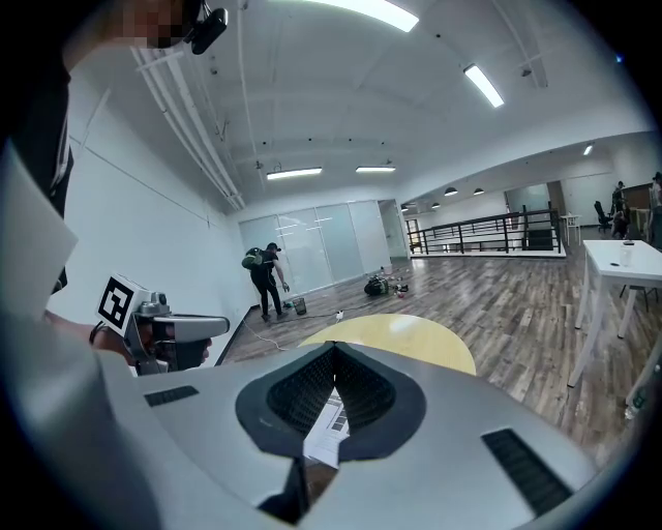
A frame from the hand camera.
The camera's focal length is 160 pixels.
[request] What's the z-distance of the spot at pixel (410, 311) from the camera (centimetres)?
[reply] The camera sees the spot at pixel (410, 311) at a depth of 197.7 cm.
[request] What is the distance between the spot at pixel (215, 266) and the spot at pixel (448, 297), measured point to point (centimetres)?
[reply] The actual distance between the spot at pixel (215, 266) and the spot at pixel (448, 297) is close to 384.2 cm.
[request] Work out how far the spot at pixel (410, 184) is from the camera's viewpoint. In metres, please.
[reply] The spot at pixel (410, 184) appears at a camera distance of 4.634 m.
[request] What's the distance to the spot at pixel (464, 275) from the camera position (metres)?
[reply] In this image, the depth of the spot at pixel (464, 275) is roughly 2.460 m.
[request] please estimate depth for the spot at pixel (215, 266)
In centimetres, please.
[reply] The spot at pixel (215, 266) appears at a camera distance of 243.5 cm.
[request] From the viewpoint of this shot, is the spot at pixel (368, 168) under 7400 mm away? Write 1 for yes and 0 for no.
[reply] 1
